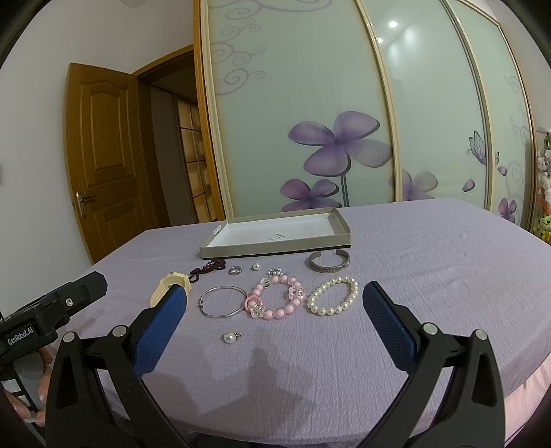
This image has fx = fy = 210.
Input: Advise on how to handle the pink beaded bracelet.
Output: Grip it gently by the beads and lift it slowly so the string isn't strained.
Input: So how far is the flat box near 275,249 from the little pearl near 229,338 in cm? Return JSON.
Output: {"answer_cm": 20.7}
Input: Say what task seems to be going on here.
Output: Jewellery seems to be getting picked up, perhaps to be sorted into the tray.
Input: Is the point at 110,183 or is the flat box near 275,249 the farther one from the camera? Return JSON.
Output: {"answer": "point at 110,183"}
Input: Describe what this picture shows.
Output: Two black gripper jaws reach over a surface covered in pale purple cloth, where bracelets, small pieces of jewellery and a shallow white tray are laid out in a room with a wooden door and flower-patterned panels.
